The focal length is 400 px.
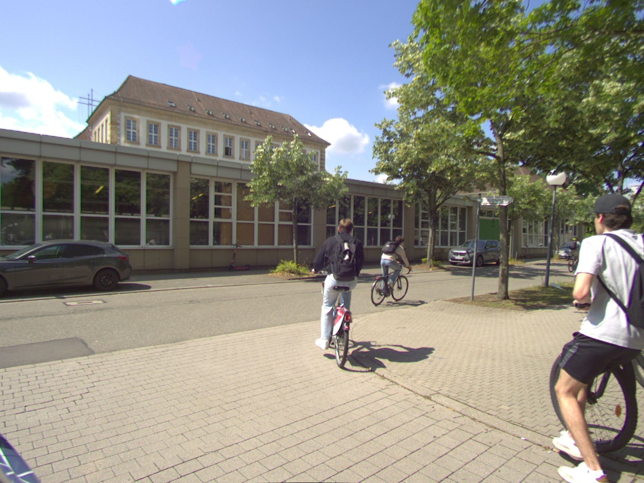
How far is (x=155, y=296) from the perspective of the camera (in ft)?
39.8

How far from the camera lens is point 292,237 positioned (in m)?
20.9

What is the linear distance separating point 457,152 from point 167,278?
12.8 m

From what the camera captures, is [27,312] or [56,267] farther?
[56,267]

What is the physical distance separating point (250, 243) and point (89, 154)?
306 inches

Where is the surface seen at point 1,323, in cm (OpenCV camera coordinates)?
(-641, 160, 785)

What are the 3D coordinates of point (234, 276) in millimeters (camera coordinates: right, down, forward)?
(-4072, 1588, 18692)

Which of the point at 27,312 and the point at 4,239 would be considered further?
the point at 4,239

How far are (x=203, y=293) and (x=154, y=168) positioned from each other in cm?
595

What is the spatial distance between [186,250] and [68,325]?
909cm

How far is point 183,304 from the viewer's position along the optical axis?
10634 mm

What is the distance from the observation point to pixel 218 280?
16754mm

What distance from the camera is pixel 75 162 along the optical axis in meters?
14.1

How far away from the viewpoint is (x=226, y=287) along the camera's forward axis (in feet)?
48.5

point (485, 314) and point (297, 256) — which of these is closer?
point (485, 314)

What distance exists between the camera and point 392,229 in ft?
85.1

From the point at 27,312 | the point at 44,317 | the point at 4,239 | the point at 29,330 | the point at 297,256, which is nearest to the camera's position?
the point at 29,330

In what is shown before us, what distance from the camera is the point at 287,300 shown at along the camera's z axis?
11912 millimetres

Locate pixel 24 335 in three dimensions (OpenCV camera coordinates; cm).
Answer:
(-525, 161, 695)

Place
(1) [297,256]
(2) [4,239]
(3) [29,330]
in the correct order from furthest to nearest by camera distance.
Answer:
1. (1) [297,256]
2. (2) [4,239]
3. (3) [29,330]

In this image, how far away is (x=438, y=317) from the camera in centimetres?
940

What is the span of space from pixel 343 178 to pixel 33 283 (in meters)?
12.4

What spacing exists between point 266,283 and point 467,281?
9380mm
